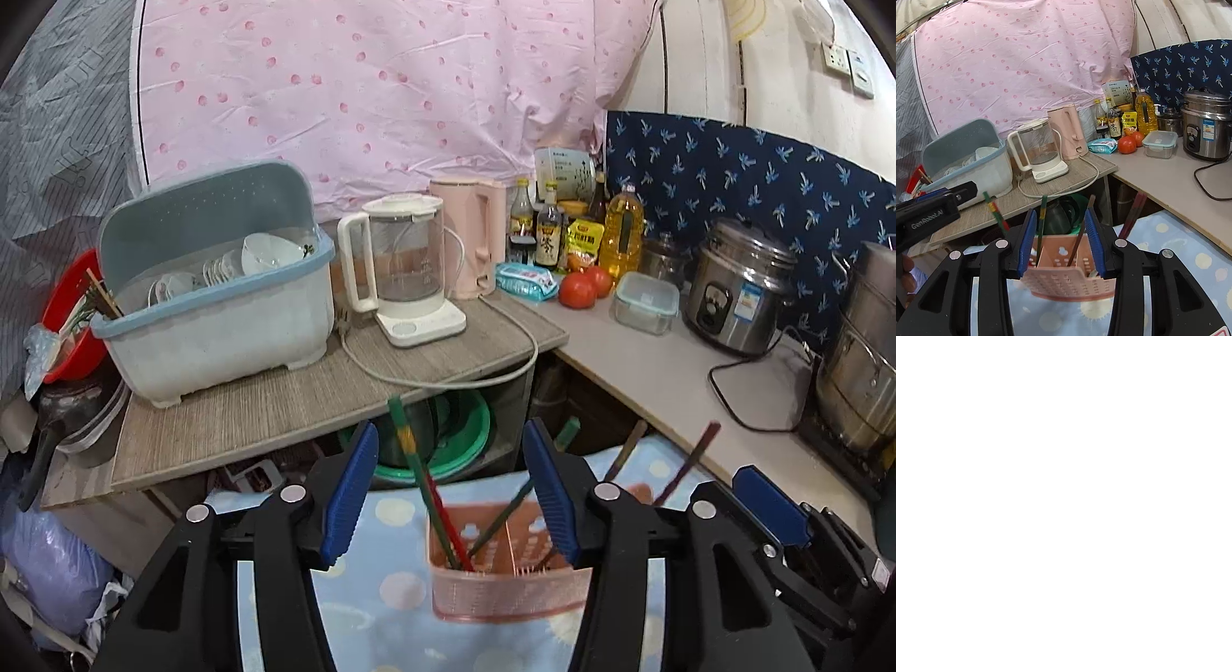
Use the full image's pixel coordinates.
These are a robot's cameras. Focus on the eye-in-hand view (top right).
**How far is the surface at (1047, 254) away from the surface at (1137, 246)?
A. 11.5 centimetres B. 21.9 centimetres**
B

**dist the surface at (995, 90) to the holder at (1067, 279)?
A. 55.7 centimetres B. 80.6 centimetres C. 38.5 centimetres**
B

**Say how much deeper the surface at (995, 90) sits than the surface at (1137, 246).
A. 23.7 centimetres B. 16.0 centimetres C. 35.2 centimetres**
C

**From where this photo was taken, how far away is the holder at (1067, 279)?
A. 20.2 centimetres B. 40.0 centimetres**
A

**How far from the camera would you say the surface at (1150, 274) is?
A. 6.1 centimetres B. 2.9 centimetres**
A

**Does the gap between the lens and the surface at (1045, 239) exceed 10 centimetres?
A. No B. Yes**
B

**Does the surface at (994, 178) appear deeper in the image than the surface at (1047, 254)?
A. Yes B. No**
A

